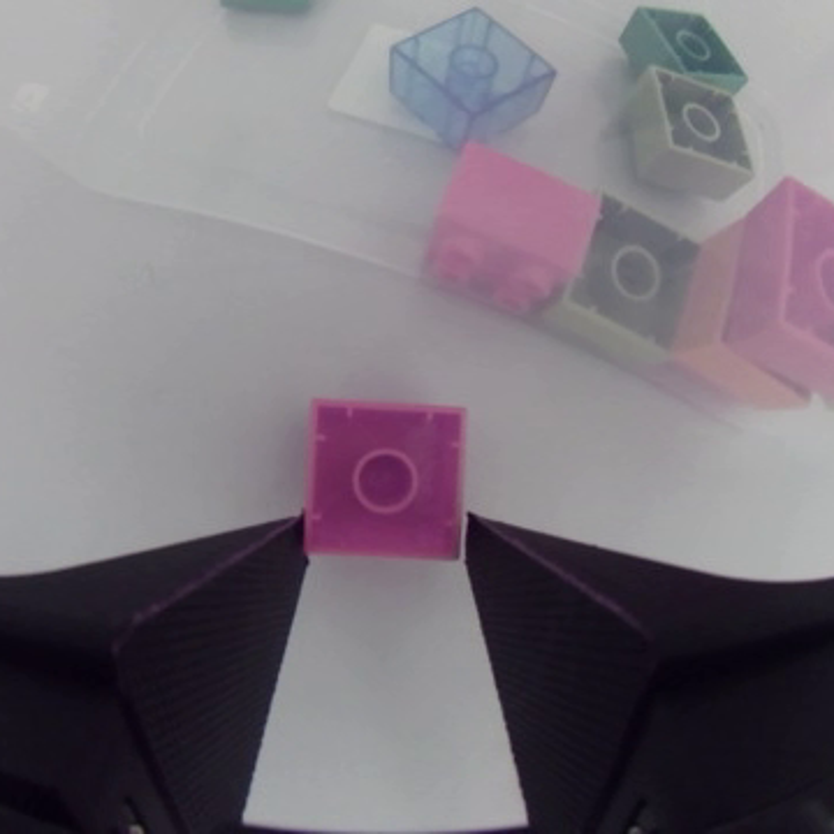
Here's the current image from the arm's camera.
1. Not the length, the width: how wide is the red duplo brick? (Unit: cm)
3.8
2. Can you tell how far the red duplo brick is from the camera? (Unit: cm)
12.7
